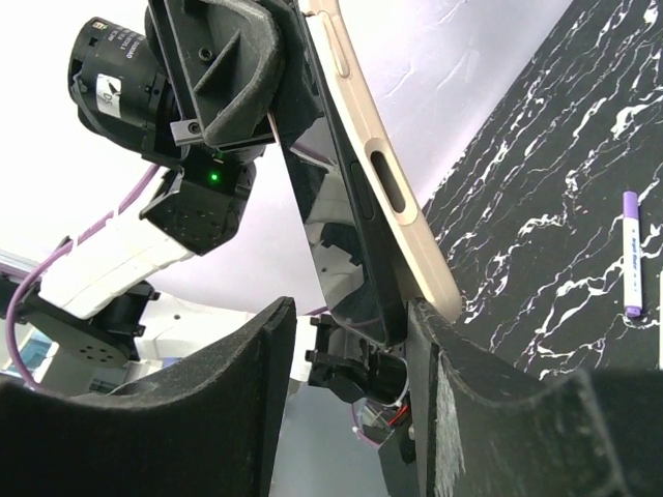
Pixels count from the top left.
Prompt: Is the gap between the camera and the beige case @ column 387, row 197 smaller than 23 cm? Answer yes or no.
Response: Yes.

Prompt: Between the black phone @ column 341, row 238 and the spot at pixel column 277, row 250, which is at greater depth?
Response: The spot at pixel column 277, row 250.

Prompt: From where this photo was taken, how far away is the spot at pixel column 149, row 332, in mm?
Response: Approx. 502 mm.

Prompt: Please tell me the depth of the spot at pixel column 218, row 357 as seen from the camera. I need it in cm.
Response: Approx. 9.2 cm.

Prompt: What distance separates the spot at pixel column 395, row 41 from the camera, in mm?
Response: Approx. 654 mm.

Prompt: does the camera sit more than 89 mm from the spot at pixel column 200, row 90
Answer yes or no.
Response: Yes.

